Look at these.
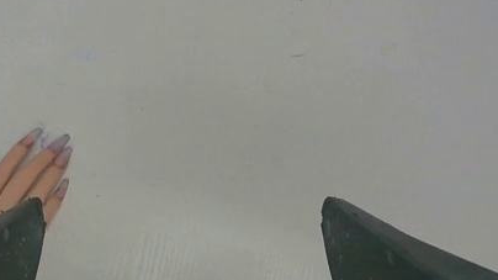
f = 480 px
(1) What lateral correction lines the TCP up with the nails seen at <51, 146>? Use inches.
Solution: Left 4.9 in.
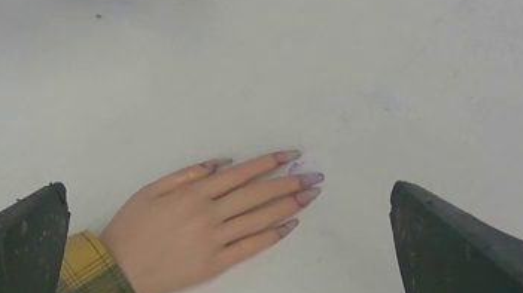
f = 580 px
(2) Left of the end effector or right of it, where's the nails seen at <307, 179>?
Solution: Right.
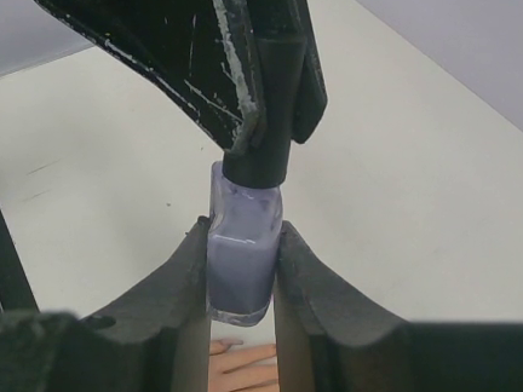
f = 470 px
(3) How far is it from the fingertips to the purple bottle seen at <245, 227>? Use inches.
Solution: ~1.4 in.
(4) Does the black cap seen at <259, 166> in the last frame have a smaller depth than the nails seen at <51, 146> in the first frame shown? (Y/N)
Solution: Y.
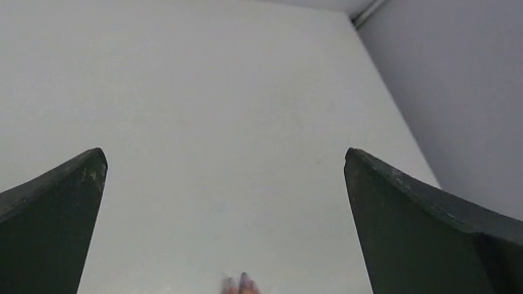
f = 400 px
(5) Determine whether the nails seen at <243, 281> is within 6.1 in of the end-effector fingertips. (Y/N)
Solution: N.
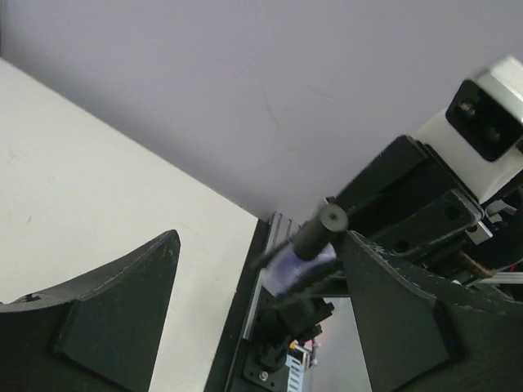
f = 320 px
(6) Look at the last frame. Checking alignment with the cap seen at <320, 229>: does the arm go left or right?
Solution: Right.
